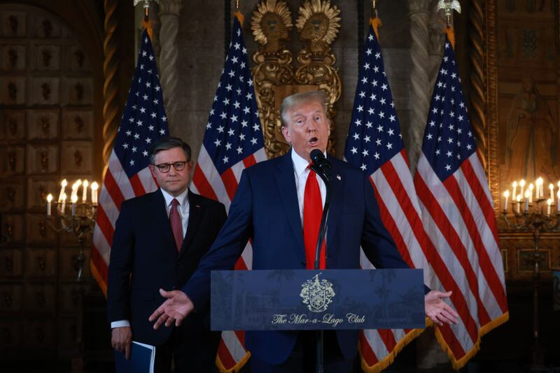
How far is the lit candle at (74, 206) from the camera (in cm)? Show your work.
Opposite edges: (75, 194), (73, 216)
True size parallel to the image plane ≈ 20.4 cm
Size in the image = sqrt((75 - 73)^2 + (216 - 194)^2) = 22 px
Focal length ≈ 680 px
Distance from the camera = focal length * true size / size in the image = 680 * 20.4 / 22 = 630.5 cm
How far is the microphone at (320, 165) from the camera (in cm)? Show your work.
Opposite edges: (311, 150), (329, 181)
True size parallel to the image plane ≈ 13.5 cm
Size in the image = sqrt((329 - 311)^2 + (181 - 150)^2) = 36 px
Distance from the camera = focal length * true size / size in the image = 680 * 13.5 / 36 = 255.0 cm
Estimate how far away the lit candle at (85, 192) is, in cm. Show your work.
Opposite edges: (85, 179), (85, 202)
True size parallel to the image plane ≈ 21.4 cm
Size in the image = 202 - 179 = 23 px
Distance from the camera = focal length * true size / size in the image = 680 * 21.4 / 23 = 632.7 cm
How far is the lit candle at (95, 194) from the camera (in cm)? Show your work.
Opposite edges: (94, 181), (94, 205)
True size parallel to the image plane ≈ 23.0 cm
Size in the image = 205 - 181 = 24 px
Distance from the camera = focal length * true size / size in the image = 680 * 23.0 / 24 = 651.7 cm
